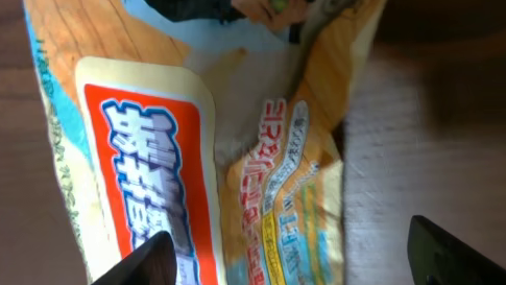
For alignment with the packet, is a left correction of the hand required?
Yes.
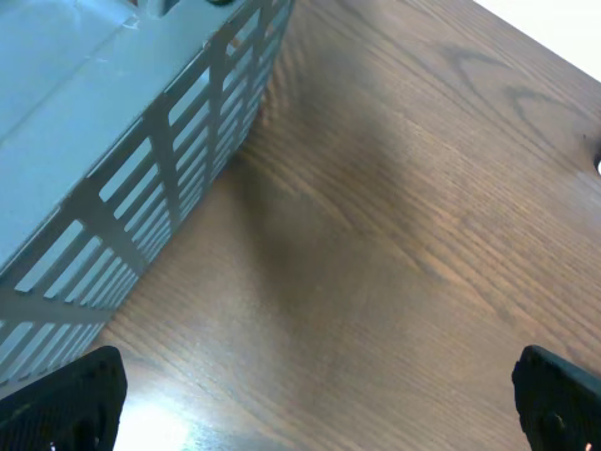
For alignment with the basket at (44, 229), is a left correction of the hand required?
Yes.
